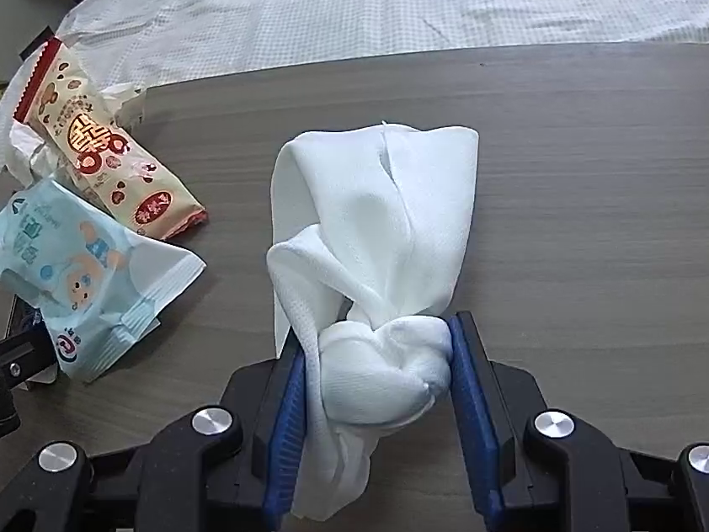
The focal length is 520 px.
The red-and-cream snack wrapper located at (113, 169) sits 8 inches from the camera.
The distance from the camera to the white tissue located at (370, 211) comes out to 5 inches.
